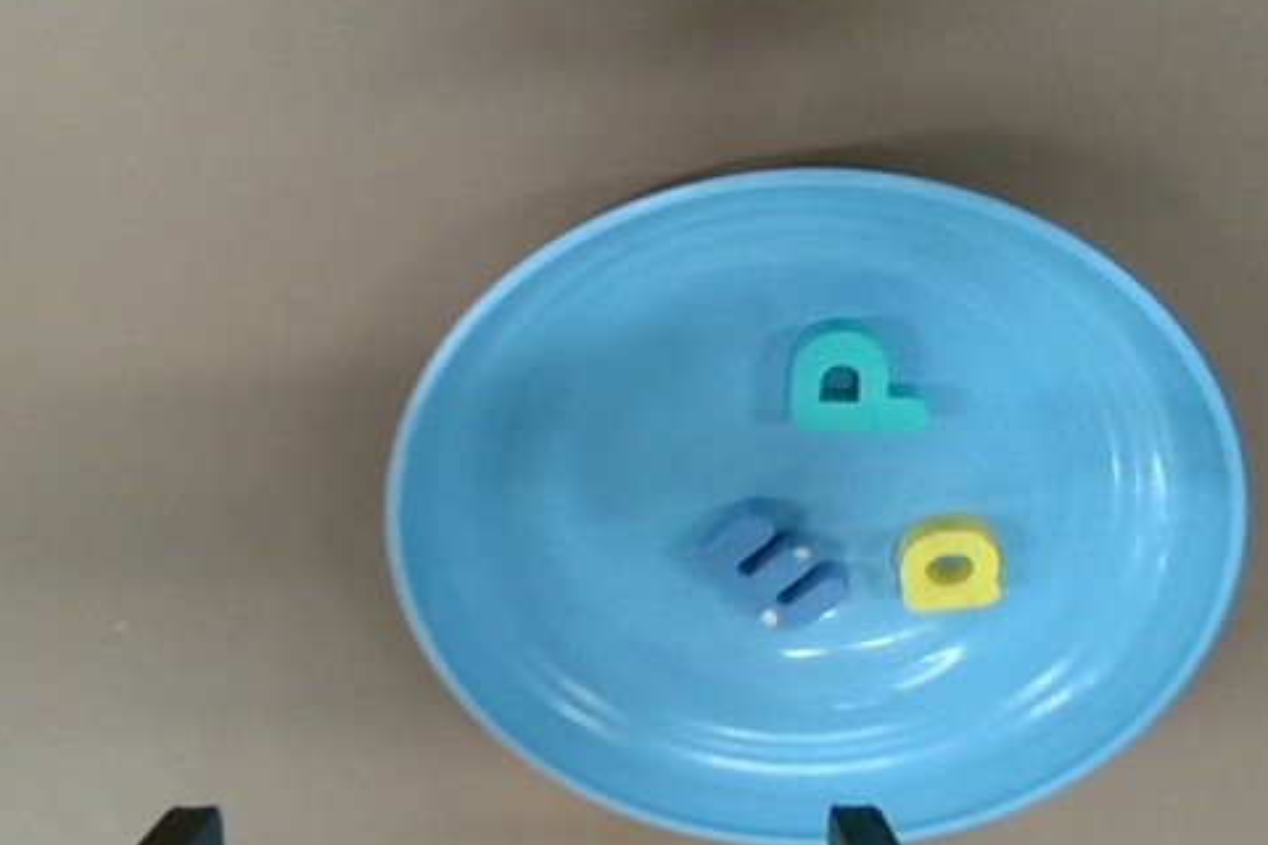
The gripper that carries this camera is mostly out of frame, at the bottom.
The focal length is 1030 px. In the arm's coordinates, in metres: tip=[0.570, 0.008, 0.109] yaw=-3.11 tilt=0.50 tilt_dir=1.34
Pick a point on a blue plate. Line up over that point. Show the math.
Blue plate: at (595, 415)
Where the gripper would land: (611, 450)
Gap right in the picture ≈ -0.004 m
Gap up in the picture ≈ 0.009 m
Picture right, in the arm's axes = (cos(yaw), sin(yaw)) = (cos(-3.11), sin(-3.11)) = (-1.000, -0.032)
Picture up, in the arm's axes = (-sin(yaw), cos(yaw)) = (0.032, -1.000)
Move = gap right × picture right + gap up × picture up = -0.004 × (-1.000, -0.032) + 0.009 × (0.032, -1.000) = (0.004, -0.009) m
New position = tip + move = (0.570, 0.008) + (0.004, -0.009) = (0.574, -0.001) m
Distance to move = √(0.004² + (-0.009)²) = 0.010 m
Lined up to begin with (within 0.02 m)? 0.010 < 0.02, so yes
